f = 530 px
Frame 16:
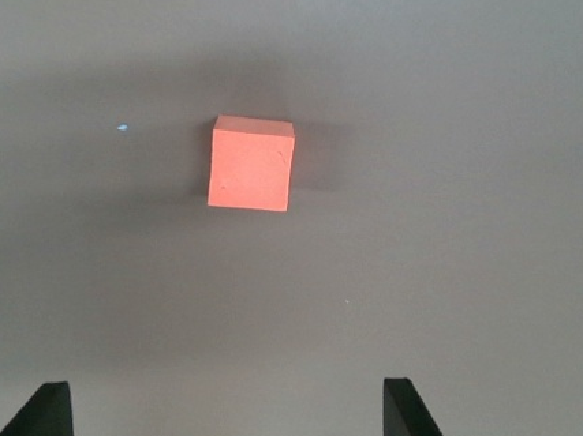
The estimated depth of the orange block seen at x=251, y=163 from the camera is 40.0 centimetres.
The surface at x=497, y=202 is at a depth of 48.9 centimetres.
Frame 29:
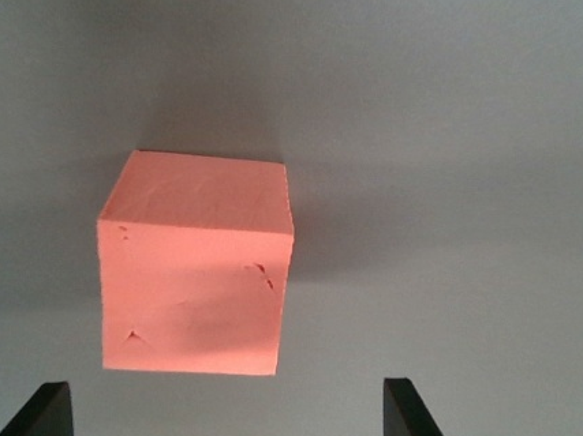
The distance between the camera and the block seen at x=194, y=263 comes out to 18.0 centimetres.
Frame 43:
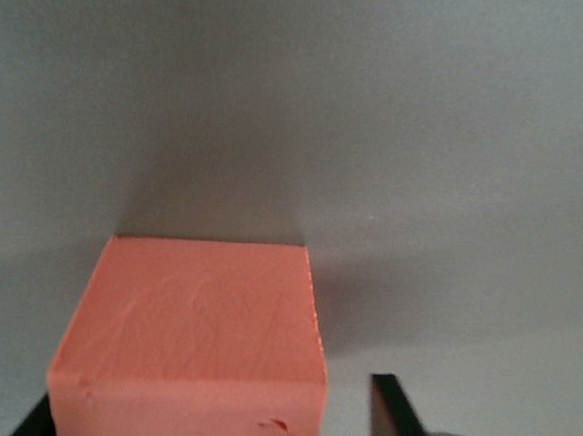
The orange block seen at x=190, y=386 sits 11.9 centimetres from the camera.
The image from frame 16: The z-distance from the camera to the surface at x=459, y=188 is 48.2 centimetres.
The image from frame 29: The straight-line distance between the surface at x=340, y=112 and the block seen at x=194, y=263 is 9.0 centimetres.
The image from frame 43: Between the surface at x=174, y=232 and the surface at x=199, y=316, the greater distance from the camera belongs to the surface at x=174, y=232.
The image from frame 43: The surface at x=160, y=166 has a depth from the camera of 16.0 centimetres.
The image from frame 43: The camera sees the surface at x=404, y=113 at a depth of 15.8 centimetres.
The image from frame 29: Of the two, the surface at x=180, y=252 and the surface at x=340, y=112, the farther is the surface at x=340, y=112.
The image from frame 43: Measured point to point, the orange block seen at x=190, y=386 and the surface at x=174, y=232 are 6.4 centimetres apart.
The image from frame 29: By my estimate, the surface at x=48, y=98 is 20.8 centimetres from the camera.
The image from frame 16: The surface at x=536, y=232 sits 50.2 centimetres from the camera.
